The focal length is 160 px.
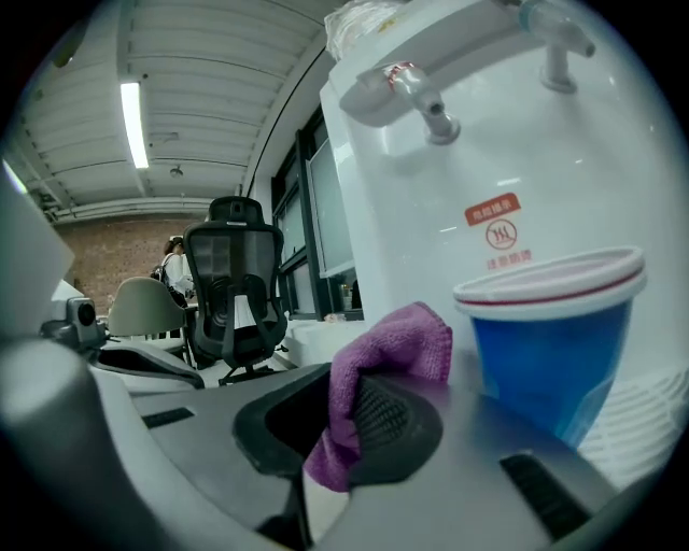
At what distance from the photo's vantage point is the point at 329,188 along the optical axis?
1233 millimetres

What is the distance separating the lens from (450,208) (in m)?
0.093

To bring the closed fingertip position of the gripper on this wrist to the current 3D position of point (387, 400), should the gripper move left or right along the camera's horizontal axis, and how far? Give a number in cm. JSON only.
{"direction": "right", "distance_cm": 2.6}

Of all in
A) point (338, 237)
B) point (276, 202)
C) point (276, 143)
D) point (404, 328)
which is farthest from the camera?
point (276, 202)

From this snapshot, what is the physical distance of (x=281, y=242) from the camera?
0.870m

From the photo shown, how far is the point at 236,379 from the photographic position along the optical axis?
2.644 feet

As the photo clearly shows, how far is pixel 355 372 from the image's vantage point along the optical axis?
0.274 ft

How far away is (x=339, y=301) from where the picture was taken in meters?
1.346

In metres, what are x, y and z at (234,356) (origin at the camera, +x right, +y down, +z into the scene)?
(-0.498, 0.336, 0.606)

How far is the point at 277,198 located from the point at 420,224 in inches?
100.21

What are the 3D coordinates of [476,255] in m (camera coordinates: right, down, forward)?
(0.080, -0.016, 0.084)

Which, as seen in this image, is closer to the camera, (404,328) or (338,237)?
(404,328)

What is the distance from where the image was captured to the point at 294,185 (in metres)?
1.560

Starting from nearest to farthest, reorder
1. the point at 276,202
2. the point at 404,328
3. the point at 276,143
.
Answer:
the point at 404,328, the point at 276,143, the point at 276,202

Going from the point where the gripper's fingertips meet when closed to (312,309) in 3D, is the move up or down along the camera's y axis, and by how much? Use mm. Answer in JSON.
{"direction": "down", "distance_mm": 245}

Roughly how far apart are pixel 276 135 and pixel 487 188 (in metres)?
2.395

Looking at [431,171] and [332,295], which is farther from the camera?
[332,295]

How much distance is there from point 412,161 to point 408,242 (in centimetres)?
6.7

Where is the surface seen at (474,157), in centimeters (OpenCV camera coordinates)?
(8.4, -8.2, 7.5)

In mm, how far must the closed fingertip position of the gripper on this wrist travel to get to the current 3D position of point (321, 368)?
14

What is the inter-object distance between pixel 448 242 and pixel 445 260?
0.012m

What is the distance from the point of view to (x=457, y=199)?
3.50 inches

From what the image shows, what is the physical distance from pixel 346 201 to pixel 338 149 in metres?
0.059

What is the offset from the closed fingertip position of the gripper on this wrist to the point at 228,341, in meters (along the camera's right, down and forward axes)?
(-0.512, 0.214, 0.502)

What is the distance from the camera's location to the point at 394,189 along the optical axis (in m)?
0.118

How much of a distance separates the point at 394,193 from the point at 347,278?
1.226m

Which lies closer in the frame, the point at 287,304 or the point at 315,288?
the point at 315,288
